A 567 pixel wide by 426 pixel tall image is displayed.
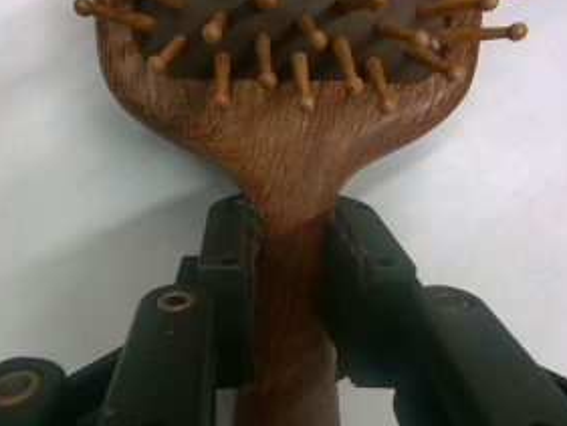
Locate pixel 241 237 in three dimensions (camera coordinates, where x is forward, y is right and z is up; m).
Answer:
(0.076, -0.008, -0.004)

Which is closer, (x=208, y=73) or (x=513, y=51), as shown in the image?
(x=208, y=73)

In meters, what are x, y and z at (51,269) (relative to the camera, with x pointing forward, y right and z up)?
(0.105, -0.059, -0.014)

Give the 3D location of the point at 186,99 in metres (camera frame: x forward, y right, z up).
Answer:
(0.083, -0.019, 0.022)

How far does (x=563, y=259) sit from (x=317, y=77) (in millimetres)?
83

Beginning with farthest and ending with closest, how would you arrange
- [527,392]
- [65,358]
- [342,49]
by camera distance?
[65,358] > [342,49] > [527,392]

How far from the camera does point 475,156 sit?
116 mm

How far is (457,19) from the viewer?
79 millimetres

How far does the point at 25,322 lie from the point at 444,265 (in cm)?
10.8

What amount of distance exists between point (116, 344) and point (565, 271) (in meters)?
0.117

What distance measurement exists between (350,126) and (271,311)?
39mm

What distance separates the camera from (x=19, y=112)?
0.103m

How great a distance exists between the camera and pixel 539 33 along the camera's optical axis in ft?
0.383

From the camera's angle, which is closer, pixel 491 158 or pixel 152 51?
pixel 152 51

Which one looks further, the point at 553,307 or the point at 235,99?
the point at 553,307

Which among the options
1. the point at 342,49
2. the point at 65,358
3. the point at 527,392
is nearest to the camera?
the point at 527,392

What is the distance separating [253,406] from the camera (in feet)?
0.281

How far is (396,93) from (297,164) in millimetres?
23

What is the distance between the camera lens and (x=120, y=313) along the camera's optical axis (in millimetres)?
107

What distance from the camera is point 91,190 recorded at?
4.15 inches

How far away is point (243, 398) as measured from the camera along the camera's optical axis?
0.285 feet

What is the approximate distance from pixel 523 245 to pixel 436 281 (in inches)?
0.96

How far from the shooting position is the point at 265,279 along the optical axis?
0.086 metres
